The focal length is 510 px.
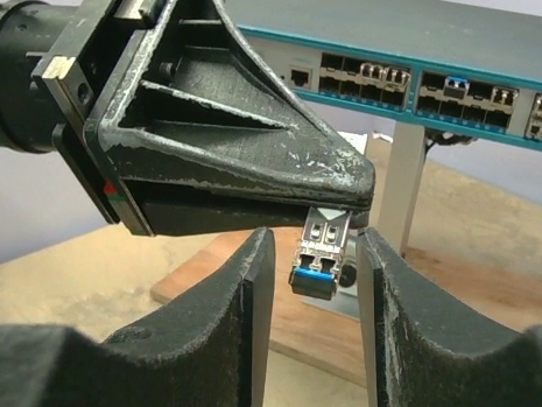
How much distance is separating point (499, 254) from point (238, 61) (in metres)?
0.547

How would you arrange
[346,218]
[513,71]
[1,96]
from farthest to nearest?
[513,71] > [1,96] > [346,218]

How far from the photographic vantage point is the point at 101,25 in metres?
0.166

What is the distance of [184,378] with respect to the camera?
0.209 ft

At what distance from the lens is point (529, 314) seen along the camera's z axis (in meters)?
0.512

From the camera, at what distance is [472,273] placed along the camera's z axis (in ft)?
1.902

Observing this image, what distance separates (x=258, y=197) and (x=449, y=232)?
0.577m

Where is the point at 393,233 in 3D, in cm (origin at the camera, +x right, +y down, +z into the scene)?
(12.3, 3.0, 50.0)

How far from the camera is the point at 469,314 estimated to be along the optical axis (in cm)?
9.0

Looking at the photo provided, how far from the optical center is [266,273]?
0.455 ft

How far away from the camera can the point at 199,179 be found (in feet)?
0.506

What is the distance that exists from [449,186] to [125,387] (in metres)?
0.796

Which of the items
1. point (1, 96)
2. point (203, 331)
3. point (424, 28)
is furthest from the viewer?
point (424, 28)

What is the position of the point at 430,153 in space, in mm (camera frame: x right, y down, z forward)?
(284, -89, 873)

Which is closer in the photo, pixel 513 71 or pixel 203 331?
pixel 203 331

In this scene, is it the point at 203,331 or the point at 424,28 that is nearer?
the point at 203,331

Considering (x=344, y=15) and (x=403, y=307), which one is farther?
(x=344, y=15)

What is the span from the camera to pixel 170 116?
164 mm

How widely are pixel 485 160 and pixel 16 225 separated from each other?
704mm

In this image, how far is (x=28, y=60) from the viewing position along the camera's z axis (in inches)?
6.98

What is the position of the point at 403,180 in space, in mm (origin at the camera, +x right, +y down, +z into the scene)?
(126, -22, 468)

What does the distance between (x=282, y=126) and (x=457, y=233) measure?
57.2cm

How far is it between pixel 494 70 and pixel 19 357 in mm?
304
